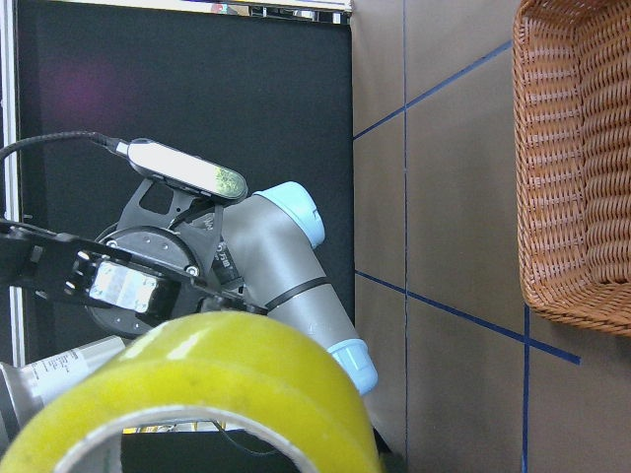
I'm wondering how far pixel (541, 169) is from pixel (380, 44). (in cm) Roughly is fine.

75 centimetres

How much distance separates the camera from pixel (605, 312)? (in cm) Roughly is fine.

41 centimetres

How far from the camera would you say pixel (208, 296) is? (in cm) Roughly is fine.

32 centimetres

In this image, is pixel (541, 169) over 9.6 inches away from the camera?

Yes

